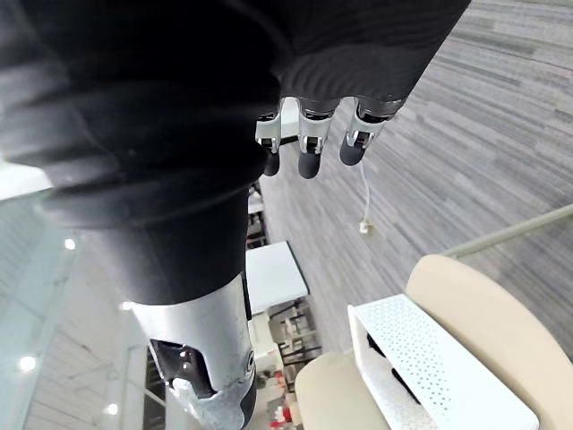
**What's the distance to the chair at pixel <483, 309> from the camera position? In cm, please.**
45.4 centimeters

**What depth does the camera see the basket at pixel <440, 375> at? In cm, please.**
48.1 centimeters

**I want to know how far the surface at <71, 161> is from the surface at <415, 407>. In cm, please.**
83.8 centimeters

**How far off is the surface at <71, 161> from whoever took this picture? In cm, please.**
4.7 centimeters

